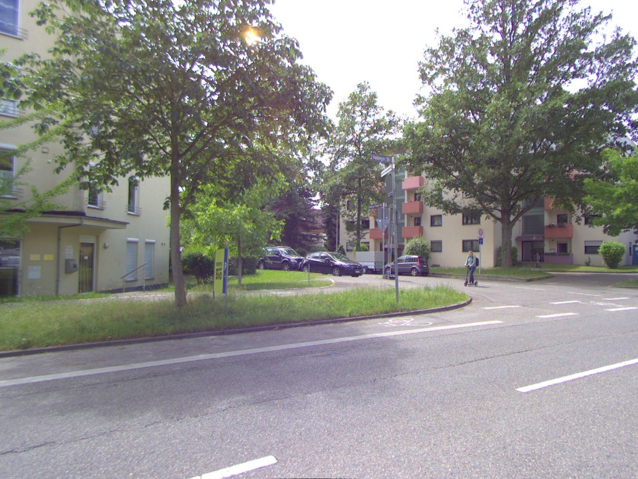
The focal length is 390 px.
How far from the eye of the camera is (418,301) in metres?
11.1

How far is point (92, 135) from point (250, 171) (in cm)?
376

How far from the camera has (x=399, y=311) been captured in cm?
1016

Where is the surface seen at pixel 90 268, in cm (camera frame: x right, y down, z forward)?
(-1024, 123, 1745)

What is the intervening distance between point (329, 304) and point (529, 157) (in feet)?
68.1

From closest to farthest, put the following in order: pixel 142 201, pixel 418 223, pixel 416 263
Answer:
pixel 142 201, pixel 416 263, pixel 418 223

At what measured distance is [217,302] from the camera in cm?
888

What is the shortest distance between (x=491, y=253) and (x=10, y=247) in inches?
1467

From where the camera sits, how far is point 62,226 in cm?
1560

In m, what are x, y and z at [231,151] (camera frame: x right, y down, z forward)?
(-2.45, -2.39, 11.06)

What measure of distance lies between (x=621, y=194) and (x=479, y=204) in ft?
40.6

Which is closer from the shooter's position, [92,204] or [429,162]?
[92,204]

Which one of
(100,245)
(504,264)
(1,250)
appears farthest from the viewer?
(504,264)

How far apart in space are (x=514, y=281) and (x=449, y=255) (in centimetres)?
2140

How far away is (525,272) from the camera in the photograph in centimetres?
2670

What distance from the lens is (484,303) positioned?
1208 cm

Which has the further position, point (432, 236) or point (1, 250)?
point (432, 236)

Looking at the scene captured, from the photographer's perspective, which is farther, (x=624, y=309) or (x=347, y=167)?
(x=347, y=167)

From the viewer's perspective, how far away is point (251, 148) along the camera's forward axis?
371 inches

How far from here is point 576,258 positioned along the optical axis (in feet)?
126

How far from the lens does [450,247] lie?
137 ft

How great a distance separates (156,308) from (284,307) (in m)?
2.81

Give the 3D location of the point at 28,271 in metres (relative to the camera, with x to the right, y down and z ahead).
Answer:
(-10.97, 1.15, 14.69)
